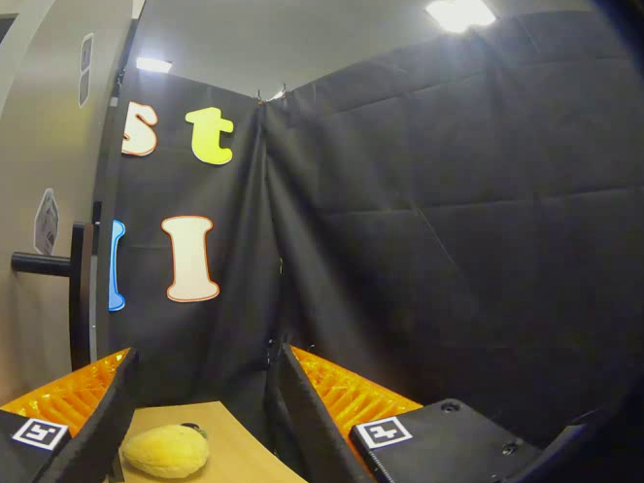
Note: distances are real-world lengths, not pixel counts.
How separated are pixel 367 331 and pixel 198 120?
0.956 meters

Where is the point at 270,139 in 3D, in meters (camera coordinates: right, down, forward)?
(-0.179, -0.442, 1.124)

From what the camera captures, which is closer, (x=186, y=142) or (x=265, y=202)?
(x=186, y=142)

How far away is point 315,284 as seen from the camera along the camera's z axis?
0.924 m

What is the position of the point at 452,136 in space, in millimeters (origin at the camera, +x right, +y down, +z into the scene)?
(354, -277, 696)

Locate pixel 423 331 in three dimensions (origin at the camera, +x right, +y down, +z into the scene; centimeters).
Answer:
(25.8, 23.7, 68.8)

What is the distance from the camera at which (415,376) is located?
672 mm

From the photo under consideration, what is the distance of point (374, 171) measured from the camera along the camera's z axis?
0.845 meters

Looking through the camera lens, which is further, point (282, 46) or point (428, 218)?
point (282, 46)

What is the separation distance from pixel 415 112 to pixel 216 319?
3.105ft

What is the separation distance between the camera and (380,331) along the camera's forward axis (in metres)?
0.766

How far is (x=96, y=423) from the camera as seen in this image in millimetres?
63

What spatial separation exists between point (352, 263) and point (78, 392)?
0.800 m

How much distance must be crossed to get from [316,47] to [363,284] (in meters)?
0.996

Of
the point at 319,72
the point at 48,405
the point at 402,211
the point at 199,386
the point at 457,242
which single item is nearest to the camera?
the point at 48,405

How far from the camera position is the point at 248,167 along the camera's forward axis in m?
1.093

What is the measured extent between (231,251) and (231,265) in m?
0.056

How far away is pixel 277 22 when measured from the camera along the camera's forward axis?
0.884 meters

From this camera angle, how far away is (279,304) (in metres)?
1.054

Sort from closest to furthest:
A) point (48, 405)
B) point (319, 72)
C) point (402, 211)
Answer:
point (48, 405) → point (402, 211) → point (319, 72)

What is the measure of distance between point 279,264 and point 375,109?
0.654 meters

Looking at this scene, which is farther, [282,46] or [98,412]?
[282,46]

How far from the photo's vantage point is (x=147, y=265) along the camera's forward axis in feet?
2.609
